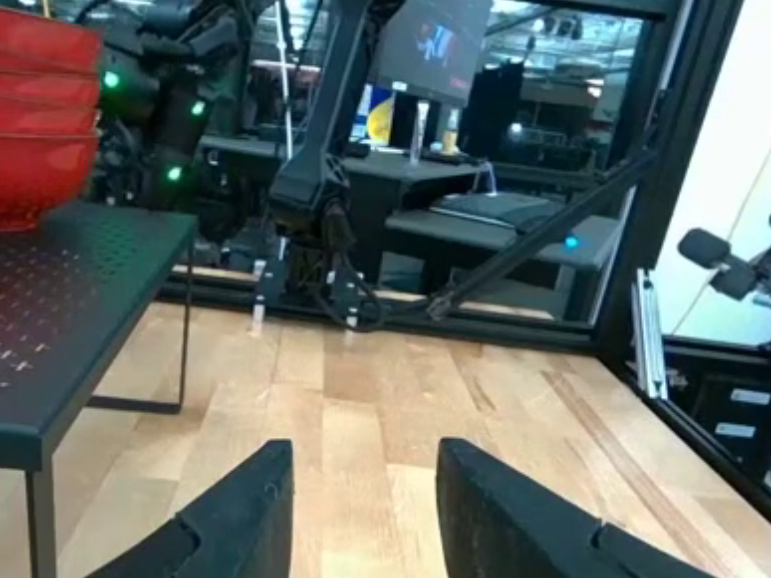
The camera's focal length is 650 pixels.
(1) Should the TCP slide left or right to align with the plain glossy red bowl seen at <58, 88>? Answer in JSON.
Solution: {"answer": "left"}
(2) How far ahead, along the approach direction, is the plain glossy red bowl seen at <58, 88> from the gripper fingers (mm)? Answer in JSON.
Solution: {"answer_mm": 253}
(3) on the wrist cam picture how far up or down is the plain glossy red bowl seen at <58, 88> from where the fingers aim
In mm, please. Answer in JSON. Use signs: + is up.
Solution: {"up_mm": 73}
